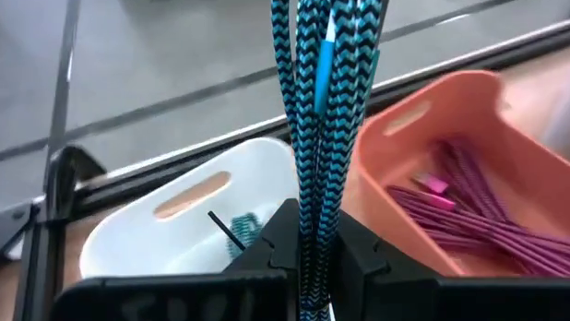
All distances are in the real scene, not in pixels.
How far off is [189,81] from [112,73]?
0.521 meters

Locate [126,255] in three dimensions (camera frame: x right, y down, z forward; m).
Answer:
(-0.102, 0.061, 0.191)

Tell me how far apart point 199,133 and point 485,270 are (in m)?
1.377

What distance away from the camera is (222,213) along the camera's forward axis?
0.746 feet

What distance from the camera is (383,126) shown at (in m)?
0.217

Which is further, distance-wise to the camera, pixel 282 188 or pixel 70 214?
pixel 70 214

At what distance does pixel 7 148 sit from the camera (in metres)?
1.526

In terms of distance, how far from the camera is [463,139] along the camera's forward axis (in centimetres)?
26.3

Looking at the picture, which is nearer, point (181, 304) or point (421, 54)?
point (181, 304)

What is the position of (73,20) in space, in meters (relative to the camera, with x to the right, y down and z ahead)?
(-1.571, -1.037, 2.205)

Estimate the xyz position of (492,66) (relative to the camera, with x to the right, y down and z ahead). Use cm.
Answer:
(22.8, -10.3, 32.3)

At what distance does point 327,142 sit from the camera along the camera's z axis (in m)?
0.071

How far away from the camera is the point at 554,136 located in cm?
25.6

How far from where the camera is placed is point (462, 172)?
24.7cm

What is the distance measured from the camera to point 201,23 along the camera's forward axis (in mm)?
2035

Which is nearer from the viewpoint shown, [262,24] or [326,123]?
[326,123]

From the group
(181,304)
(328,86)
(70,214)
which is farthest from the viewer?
(70,214)

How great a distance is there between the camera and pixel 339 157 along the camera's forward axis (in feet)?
0.236

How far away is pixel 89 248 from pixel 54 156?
0.464ft

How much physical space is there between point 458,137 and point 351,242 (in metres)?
0.239

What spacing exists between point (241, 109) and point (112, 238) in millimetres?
1381

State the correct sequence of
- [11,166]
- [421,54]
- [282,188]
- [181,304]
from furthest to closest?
[421,54] → [11,166] → [282,188] → [181,304]

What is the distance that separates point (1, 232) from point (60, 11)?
2.813 metres
